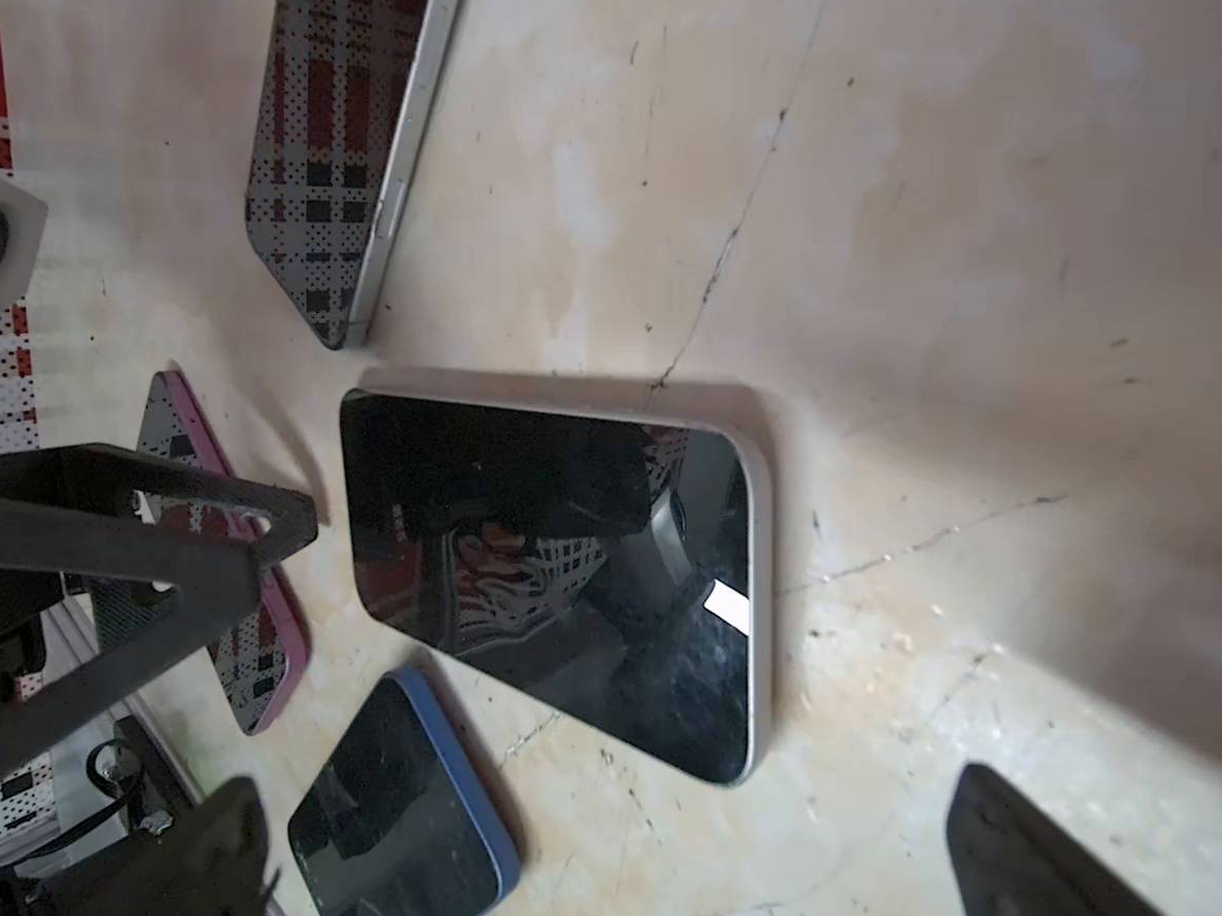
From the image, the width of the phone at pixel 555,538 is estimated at 7.0 cm.
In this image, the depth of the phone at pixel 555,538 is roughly 16.4 cm.
